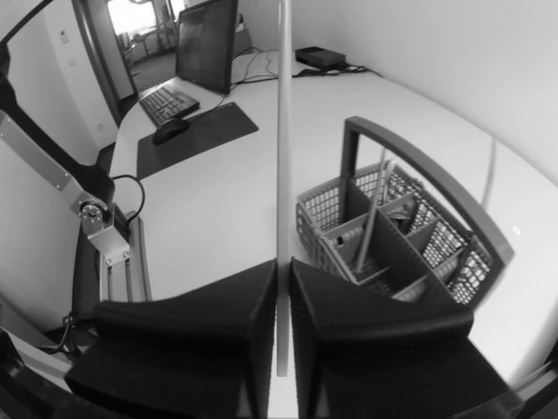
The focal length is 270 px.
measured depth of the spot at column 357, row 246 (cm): 32
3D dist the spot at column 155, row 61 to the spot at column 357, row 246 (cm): 577
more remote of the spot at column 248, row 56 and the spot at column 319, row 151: spot at column 248, row 56
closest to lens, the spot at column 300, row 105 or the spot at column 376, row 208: spot at column 376, row 208
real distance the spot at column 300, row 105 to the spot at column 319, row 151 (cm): 25
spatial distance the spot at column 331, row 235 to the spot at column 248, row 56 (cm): 135
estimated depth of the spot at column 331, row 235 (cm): 29
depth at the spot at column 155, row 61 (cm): 441
